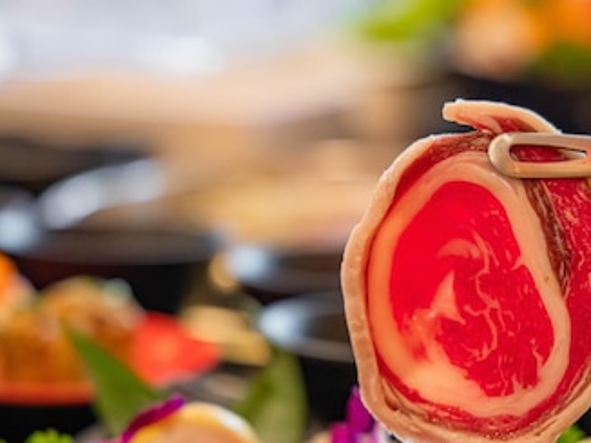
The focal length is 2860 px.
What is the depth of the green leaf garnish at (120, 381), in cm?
87.8
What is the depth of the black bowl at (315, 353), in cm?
93.2
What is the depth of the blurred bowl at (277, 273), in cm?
106.3
